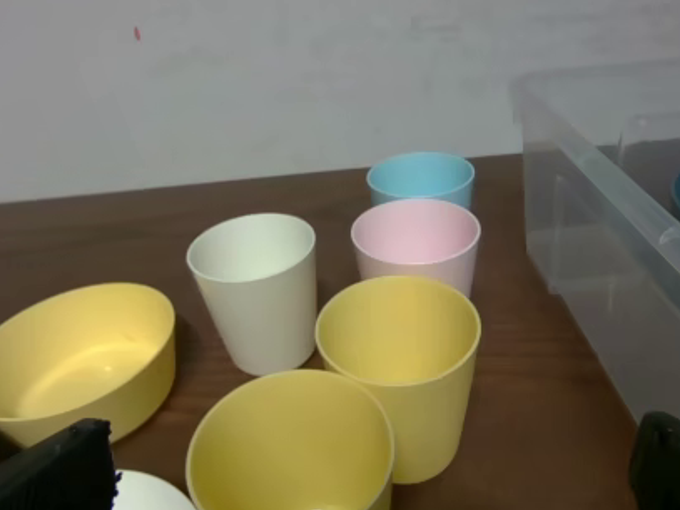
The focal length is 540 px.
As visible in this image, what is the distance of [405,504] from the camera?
26.3cm

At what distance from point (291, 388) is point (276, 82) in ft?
1.342

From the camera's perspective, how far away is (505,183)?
54.2 centimetres

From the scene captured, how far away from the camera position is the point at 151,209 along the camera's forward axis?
58.0cm

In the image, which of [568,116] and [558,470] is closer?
[558,470]

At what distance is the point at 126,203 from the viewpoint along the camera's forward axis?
60.4 cm

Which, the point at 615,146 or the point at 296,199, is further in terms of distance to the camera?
the point at 296,199

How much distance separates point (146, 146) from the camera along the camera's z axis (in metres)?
0.603

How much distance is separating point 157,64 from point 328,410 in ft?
1.480

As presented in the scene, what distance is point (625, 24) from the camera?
52.9 cm

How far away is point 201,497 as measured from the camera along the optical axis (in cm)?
19.1

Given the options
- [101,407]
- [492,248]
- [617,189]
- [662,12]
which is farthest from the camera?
[662,12]

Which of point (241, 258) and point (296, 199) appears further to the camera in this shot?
point (296, 199)

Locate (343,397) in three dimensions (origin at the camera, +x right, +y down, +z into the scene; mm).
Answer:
(2, 60, 228)

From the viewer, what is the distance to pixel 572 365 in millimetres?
326

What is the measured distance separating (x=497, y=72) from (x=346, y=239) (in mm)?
247

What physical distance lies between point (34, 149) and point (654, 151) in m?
0.613

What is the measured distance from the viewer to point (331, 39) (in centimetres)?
54.0

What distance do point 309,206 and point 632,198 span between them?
35.8 centimetres

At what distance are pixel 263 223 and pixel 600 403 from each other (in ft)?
0.755

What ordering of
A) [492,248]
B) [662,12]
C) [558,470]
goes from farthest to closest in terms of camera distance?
[662,12] → [492,248] → [558,470]

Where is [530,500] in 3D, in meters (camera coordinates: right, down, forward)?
(0.091, 0.118, 0.256)

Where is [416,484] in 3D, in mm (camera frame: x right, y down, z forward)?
(39, 115, 271)
